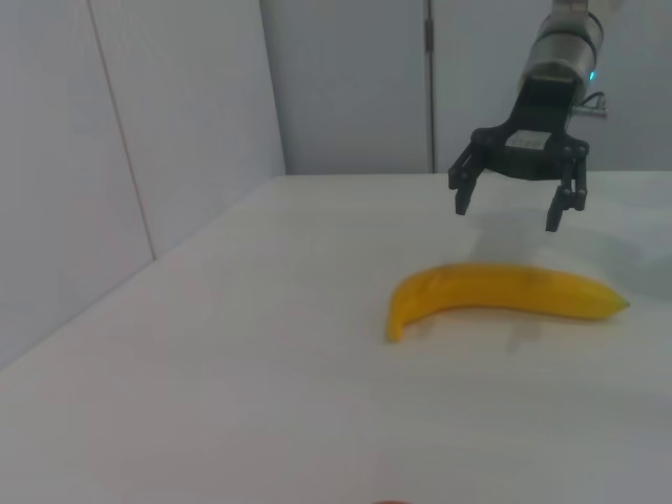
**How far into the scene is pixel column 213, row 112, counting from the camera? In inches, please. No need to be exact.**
32

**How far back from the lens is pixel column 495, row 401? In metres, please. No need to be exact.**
0.43

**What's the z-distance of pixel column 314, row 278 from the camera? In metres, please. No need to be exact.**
0.64

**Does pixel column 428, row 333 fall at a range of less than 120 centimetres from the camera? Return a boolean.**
True

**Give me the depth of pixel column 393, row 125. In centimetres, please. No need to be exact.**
92

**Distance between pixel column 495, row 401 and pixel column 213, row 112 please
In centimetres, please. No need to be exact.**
54

